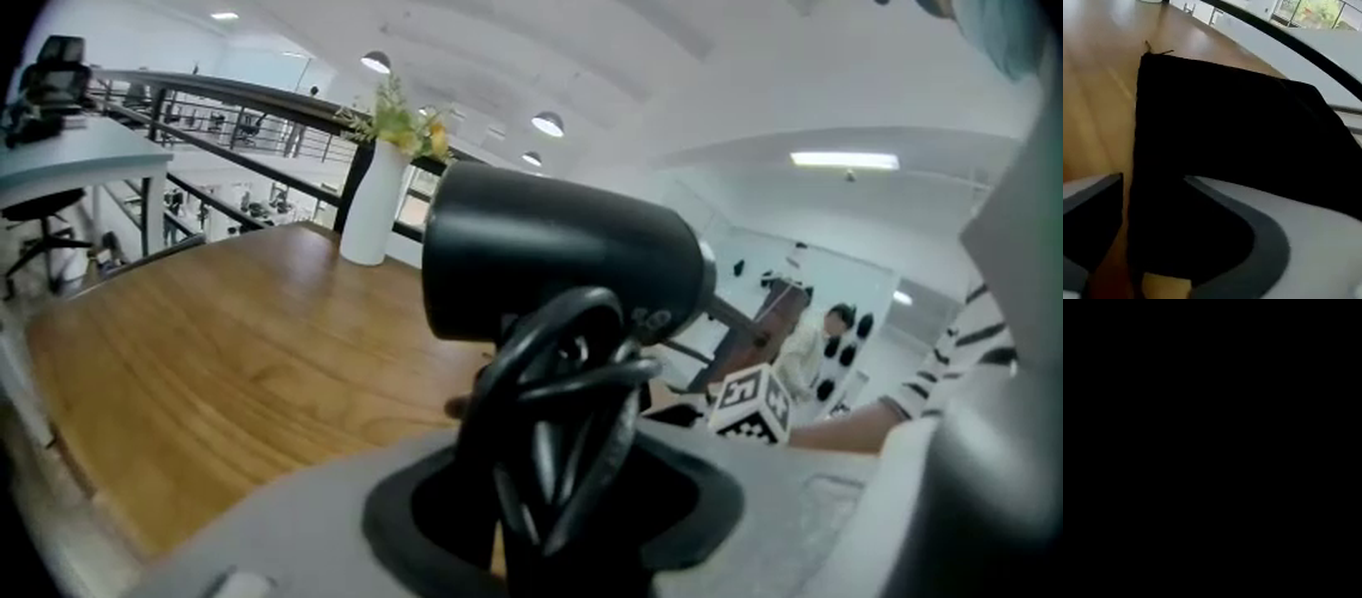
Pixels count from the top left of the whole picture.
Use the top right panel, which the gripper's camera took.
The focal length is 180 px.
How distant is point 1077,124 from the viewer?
141mm

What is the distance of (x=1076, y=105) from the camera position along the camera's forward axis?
150 millimetres

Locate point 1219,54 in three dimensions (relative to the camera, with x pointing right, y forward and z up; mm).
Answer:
(22, 340, 186)

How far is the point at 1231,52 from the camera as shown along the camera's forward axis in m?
0.369

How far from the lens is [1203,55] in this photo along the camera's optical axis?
0.314 meters

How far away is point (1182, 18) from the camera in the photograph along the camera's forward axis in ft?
1.361

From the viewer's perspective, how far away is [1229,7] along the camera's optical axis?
1.542 ft

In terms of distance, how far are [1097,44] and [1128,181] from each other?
0.768 ft

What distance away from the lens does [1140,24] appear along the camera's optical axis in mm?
308

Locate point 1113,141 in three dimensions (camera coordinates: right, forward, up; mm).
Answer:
(-88, 151, 3)

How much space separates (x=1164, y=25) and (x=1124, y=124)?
1.033ft

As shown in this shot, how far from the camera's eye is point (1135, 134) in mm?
165

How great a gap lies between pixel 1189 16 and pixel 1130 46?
1.038 ft
